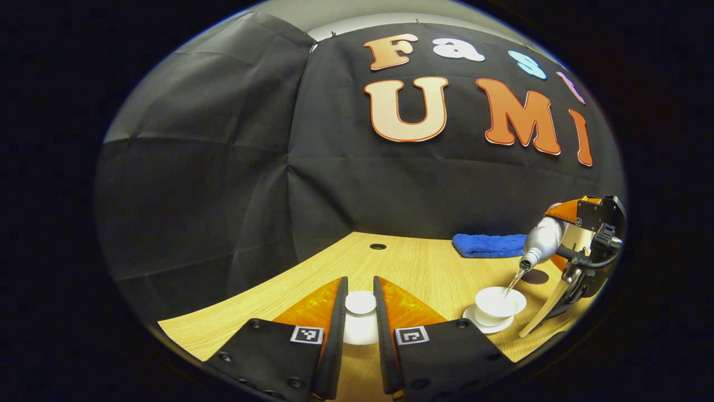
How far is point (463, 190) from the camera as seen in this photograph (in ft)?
1.811

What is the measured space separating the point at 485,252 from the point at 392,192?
0.411 m

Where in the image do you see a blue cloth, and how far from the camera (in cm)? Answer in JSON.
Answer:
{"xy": [487, 245], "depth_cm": 45.6}

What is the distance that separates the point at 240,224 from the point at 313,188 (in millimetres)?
333

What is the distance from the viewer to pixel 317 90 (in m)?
0.632

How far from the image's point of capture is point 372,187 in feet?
2.239

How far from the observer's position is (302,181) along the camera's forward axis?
2.314 feet

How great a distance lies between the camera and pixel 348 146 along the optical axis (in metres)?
0.666

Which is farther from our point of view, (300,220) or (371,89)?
(300,220)

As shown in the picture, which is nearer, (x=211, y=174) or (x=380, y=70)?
(x=211, y=174)

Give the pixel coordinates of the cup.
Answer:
[498,304]

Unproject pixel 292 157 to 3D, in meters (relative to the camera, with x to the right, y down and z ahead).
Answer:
(-0.274, -0.225, 0.688)

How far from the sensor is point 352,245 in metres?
0.601

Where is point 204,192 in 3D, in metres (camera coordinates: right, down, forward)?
(-0.416, -0.036, 0.353)

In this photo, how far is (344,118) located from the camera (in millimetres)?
643

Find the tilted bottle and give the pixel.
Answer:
(541, 240)

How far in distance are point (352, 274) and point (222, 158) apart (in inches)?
19.95

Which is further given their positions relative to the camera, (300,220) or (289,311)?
(300,220)

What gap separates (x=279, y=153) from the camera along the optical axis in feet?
2.050

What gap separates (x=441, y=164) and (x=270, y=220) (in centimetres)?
66.6
